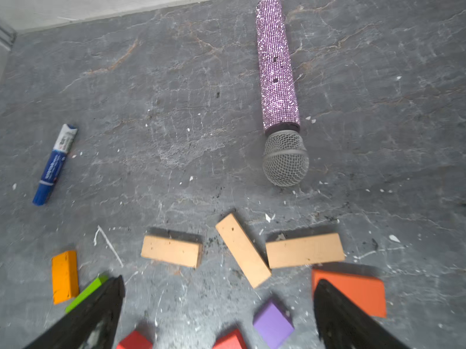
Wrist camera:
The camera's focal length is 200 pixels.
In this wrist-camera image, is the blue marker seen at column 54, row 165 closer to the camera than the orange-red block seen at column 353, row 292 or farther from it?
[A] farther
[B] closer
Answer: [A] farther
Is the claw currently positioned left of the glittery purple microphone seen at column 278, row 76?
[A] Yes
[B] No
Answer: [A] Yes
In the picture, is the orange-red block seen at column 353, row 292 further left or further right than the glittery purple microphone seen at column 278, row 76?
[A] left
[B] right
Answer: [B] right
